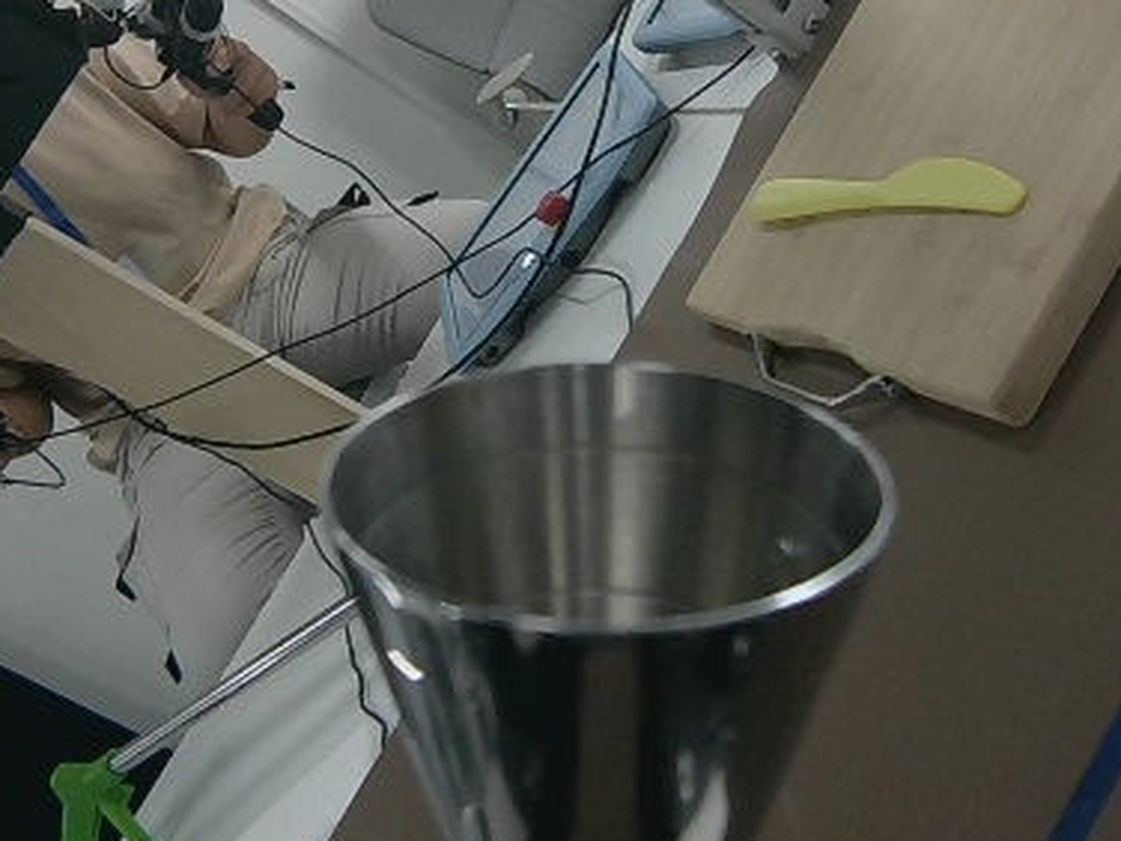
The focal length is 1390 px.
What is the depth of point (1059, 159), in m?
0.468
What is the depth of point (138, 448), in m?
1.692
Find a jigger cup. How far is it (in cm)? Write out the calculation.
Location: (657, 654)
Endpoints: (377, 647), (836, 647)
Apparent size = 836 - 377 = 459 px
True size: about 6.2 cm
Depth = focal length * true size / apparent size = 1390 * 6.2 / 459 = 18.8 cm
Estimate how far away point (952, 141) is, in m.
0.530
